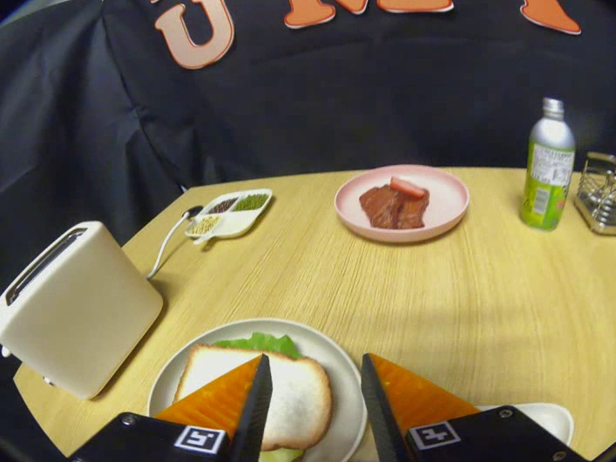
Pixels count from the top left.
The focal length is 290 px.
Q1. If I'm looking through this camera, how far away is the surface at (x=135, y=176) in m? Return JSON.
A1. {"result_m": 0.935}

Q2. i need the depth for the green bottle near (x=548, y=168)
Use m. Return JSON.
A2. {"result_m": 0.224}

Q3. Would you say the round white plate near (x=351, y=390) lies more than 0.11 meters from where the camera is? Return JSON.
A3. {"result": true}

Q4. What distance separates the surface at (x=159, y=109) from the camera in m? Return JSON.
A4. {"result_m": 0.872}

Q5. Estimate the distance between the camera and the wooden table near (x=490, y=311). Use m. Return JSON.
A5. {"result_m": 0.228}

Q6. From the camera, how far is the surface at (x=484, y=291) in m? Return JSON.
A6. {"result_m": 0.250}

